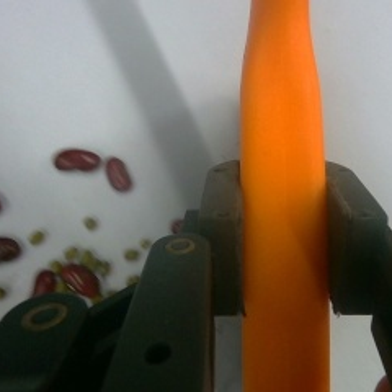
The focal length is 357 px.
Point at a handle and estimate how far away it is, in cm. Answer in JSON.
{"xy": [281, 123], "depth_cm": 7.7}
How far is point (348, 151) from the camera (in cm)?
18.5
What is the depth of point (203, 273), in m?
0.063
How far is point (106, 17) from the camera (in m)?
0.149
